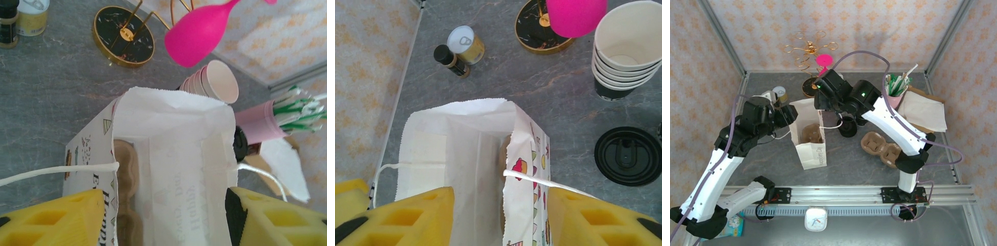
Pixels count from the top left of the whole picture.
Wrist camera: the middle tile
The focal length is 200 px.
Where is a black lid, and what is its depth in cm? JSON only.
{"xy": [627, 155], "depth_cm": 31.4}
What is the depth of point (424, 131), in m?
0.229
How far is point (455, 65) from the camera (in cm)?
47.7
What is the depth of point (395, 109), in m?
0.610
